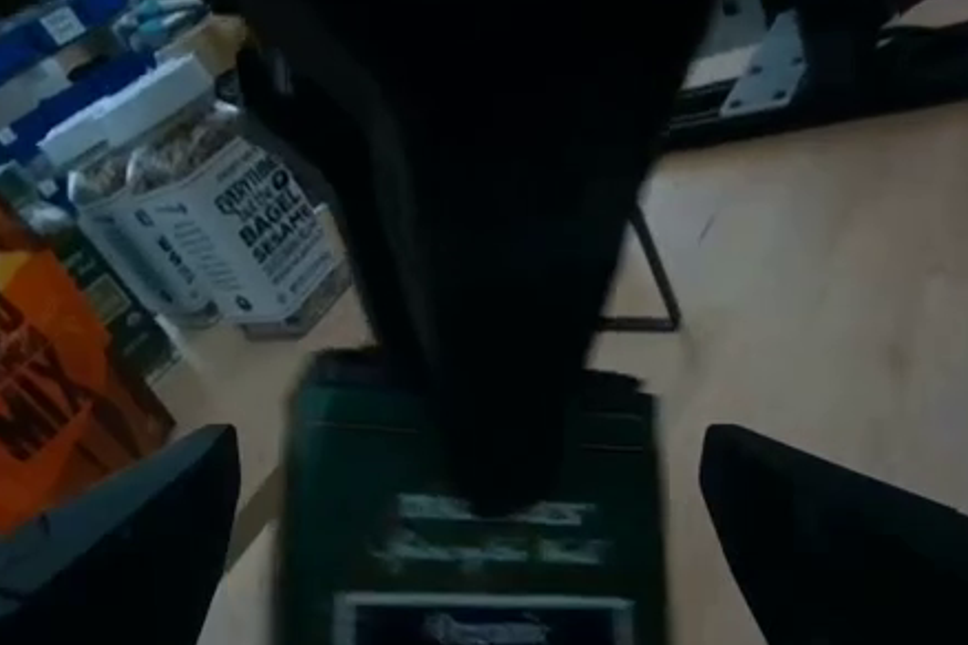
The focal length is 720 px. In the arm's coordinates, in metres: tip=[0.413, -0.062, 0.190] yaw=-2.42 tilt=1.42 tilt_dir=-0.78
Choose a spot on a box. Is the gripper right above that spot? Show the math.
Box: pixel (469, 595)
Spot straight below the gripper: (475, 462)
Error right in the picture ≈ -0.006 m
Error up in the picture ≈ -0.016 m
Picture right, in the arm's axes = (cos(yaw), sin(yaw)) = (cos(-2.42), sin(-2.42)) = (-0.751, -0.661)
Picture up, in the arm's axes = (-sin(yaw), cos(yaw)) = (0.661, -0.751)
Move = error right * picture right + error up * picture up = -0.006 * (-0.751, -0.661) + (-0.016) * (0.661, -0.751) = (-0.006, 0.016) m
Target = tip + move = (0.413, -0.062) + (-0.006, 0.016) = (0.407, -0.046) m
Distance to move = sqrt((-0.006)^2 + 0.016^2) = 0.017 m
Lined up (within 0.02 m)? 0.017 < 0.02, so yes
